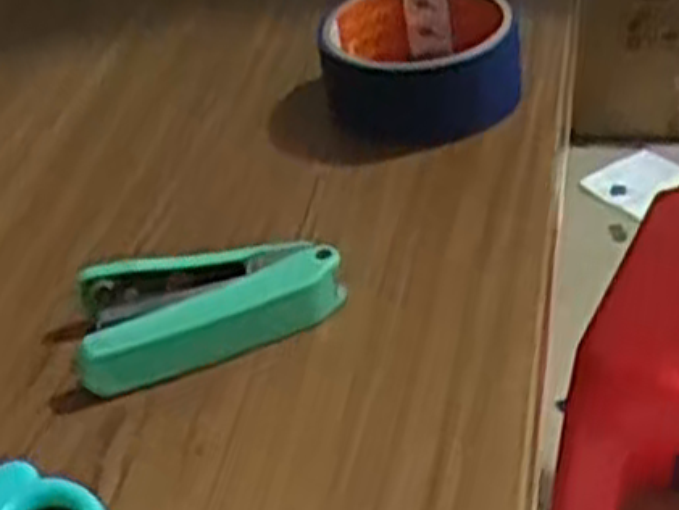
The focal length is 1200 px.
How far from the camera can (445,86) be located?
0.491 m

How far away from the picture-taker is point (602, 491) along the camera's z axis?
1262 millimetres

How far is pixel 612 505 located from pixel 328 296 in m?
0.932

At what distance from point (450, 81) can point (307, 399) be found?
160 mm

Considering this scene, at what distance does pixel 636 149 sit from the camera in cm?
170.3

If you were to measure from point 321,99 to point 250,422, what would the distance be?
0.184 metres

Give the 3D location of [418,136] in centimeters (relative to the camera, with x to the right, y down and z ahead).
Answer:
(3.4, -5.1, 51.2)

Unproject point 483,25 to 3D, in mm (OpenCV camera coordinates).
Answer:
(63, -101, 524)

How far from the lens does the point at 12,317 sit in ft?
1.458

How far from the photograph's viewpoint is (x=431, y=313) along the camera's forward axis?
41.0cm

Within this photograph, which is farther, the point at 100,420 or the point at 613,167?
the point at 613,167

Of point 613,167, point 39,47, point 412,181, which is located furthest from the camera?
point 613,167

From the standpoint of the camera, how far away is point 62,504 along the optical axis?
359mm

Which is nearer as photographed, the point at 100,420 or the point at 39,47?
the point at 100,420

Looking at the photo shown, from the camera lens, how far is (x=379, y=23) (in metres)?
0.550

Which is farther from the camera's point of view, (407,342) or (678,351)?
(678,351)

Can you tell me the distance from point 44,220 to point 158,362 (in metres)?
0.105

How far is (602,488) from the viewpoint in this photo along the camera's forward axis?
1.260 meters

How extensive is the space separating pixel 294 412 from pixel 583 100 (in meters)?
1.286

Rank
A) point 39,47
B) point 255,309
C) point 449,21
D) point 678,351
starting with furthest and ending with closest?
point 678,351 > point 39,47 > point 449,21 > point 255,309

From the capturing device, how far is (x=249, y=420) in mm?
394

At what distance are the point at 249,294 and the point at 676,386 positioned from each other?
0.505 metres

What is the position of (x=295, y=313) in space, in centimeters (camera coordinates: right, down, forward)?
(-1.4, 2.0, 40.1)
